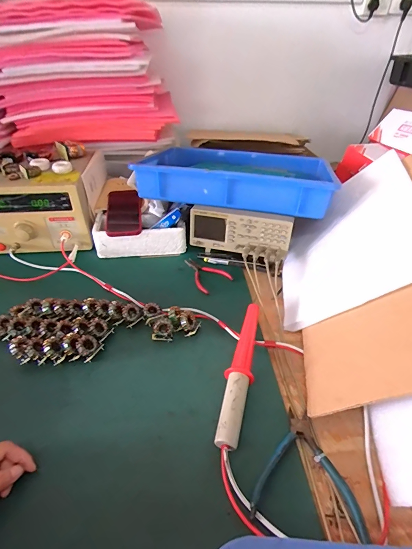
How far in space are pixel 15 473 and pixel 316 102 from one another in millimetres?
1307

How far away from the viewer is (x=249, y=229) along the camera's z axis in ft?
2.088

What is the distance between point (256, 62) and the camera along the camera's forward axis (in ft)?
3.433

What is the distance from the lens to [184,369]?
0.492m

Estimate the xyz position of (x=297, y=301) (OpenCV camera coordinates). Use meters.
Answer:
(0.168, 0.050, 0.581)

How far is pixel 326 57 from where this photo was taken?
1039 mm

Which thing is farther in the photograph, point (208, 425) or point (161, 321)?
point (161, 321)

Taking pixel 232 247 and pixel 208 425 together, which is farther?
pixel 232 247

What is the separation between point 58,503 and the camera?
0.356 m

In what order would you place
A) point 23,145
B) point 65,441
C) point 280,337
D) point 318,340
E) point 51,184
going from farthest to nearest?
1. point 23,145
2. point 51,184
3. point 280,337
4. point 318,340
5. point 65,441

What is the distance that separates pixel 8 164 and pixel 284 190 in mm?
573

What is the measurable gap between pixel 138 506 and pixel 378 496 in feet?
0.916

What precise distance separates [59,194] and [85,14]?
1.094 ft

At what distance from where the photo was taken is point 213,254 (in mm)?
735

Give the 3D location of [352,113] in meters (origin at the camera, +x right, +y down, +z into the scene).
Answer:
(0.526, -0.579, 1.129)

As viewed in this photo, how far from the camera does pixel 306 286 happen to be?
0.586m

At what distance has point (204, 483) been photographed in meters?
0.383

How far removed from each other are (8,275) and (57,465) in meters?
0.443

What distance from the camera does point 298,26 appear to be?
38.67 inches

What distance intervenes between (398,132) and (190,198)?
619mm

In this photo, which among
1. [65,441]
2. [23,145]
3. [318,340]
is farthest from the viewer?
[23,145]

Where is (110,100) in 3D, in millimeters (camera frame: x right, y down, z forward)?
(-233, -426, 767)

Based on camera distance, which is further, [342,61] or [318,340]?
[342,61]
